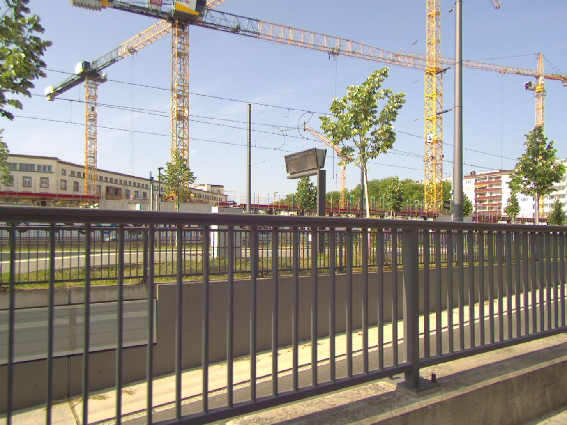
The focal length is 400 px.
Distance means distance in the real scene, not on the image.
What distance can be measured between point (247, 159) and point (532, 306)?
25.3 m

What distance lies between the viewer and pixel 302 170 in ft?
44.2

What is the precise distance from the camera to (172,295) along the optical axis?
7.37 metres

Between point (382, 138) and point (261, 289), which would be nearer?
point (261, 289)

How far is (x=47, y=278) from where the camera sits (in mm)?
7397

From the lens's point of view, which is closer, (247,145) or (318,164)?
(318,164)

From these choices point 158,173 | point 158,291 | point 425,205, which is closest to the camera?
point 158,291

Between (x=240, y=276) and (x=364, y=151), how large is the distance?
6.16 meters

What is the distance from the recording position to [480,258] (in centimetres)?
310

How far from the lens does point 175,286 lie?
24.3ft

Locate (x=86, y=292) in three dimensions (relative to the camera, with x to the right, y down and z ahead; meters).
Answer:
(-3.34, 1.31, 6.52)

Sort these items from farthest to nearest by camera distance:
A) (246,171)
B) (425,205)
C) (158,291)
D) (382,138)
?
(425,205)
(246,171)
(382,138)
(158,291)

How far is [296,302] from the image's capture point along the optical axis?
9.05m

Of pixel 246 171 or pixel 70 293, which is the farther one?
pixel 246 171

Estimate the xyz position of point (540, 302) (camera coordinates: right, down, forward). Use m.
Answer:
(2.15, 0.73, 3.61)

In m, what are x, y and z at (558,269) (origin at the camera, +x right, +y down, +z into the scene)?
(2.44, 0.50, 3.87)

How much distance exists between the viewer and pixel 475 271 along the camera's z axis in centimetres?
312

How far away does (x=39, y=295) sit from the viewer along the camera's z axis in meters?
6.08

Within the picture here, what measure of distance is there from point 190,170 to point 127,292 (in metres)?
18.5

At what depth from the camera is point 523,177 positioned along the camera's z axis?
1888 centimetres

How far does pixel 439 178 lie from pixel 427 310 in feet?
235

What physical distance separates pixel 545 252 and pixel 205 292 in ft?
18.6

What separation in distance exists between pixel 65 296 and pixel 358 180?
33.9ft
